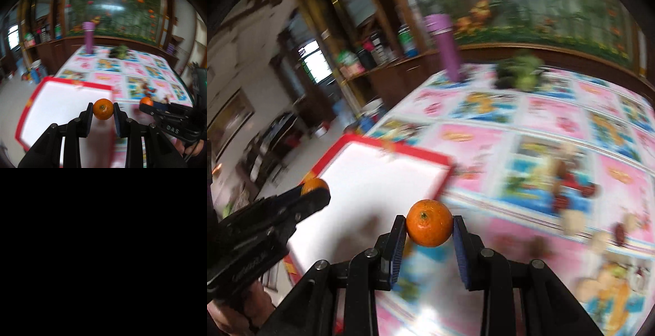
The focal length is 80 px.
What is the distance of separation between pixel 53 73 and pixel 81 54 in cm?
129.2

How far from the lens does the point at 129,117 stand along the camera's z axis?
0.205 meters

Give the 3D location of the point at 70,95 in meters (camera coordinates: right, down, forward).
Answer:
(-0.099, 0.032, 0.236)

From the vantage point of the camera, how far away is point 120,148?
0.461 ft

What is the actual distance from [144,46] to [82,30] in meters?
1.065

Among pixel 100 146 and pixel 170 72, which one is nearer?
pixel 100 146

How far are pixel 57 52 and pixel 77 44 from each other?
15.55 inches

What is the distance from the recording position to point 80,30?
1.039 meters

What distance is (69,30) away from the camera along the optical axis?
1041mm

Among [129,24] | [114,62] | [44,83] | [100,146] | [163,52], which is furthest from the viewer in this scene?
[163,52]

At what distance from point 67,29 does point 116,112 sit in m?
1.499

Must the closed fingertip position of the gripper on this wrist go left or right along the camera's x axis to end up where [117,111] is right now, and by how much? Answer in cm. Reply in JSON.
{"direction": "right", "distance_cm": 1.8}

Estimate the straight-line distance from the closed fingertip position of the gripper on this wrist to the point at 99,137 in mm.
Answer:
91

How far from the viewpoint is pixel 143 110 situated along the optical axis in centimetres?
14.7

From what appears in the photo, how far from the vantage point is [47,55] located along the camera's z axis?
1120mm

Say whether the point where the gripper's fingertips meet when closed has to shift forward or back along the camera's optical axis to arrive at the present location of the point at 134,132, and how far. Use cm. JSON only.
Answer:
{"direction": "back", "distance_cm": 7.4}

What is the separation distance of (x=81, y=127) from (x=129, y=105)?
0.198 meters

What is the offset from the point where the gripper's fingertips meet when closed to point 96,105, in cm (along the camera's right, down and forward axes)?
(-0.8, -0.7, -2.5)

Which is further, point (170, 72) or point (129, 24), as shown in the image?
point (129, 24)

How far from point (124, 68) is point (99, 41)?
3.183ft

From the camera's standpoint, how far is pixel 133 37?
43.11 inches

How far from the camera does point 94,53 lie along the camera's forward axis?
49.6 centimetres

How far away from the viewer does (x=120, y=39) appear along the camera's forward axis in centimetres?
108.5

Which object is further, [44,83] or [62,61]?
[62,61]

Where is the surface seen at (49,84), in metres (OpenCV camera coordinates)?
(-0.197, -0.002, 0.252)

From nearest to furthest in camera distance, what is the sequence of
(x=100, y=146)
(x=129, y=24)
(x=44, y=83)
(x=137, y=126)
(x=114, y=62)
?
(x=137, y=126), (x=100, y=146), (x=44, y=83), (x=114, y=62), (x=129, y=24)

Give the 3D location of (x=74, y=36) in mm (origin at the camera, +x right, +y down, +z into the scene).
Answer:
(-473, -814, 1086)
